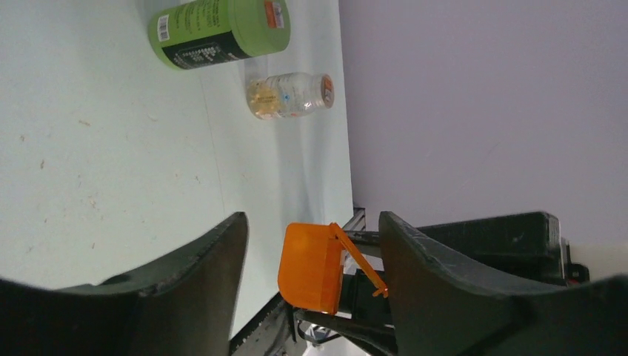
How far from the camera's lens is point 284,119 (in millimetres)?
459

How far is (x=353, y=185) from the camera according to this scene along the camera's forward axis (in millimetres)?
818

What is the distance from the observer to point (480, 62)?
64.7 cm

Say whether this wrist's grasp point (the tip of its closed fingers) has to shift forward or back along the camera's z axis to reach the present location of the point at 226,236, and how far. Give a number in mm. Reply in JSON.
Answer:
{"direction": "back", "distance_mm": 36}

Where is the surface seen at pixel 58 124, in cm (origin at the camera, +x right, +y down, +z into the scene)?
(-16.4, -3.4, 20.0)

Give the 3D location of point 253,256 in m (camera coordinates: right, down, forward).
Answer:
(-0.077, 0.096, 0.391)

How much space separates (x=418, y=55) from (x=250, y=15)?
0.562 metres

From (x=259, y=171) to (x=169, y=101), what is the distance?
0.150m

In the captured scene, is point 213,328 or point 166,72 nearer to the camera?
point 213,328

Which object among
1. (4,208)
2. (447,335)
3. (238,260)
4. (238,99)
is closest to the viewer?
(447,335)

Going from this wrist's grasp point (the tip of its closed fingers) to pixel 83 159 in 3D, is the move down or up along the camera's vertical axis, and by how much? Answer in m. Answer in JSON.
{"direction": "up", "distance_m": 0.032}

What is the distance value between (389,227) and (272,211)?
31.6 cm

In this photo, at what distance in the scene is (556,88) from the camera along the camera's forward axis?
0.605m

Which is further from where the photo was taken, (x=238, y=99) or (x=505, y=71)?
(x=505, y=71)

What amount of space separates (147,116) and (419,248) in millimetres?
245

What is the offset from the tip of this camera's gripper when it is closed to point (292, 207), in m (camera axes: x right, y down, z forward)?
(-0.034, 0.025, 0.335)

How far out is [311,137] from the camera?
1.780 feet

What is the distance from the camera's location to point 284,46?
24.9 cm

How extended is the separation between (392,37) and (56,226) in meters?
0.694

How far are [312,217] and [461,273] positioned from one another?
18.67 inches

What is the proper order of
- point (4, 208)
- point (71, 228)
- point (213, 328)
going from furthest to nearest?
point (71, 228) → point (4, 208) → point (213, 328)

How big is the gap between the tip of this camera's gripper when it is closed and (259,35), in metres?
0.149

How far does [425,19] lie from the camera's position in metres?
0.670

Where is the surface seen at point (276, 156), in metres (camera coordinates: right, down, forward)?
(-0.055, -0.031, 0.442)

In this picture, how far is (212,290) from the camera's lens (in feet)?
0.324

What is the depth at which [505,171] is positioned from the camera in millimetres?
670

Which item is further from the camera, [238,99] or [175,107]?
[238,99]
